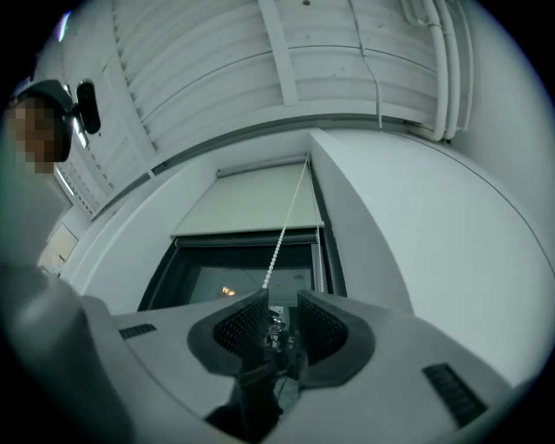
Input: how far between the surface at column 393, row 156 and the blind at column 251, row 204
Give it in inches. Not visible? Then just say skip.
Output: 27
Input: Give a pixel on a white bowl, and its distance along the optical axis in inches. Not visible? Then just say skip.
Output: skip
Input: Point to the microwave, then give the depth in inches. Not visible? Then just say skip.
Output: skip
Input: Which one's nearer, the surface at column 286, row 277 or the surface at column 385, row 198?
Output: surface at column 385, row 198
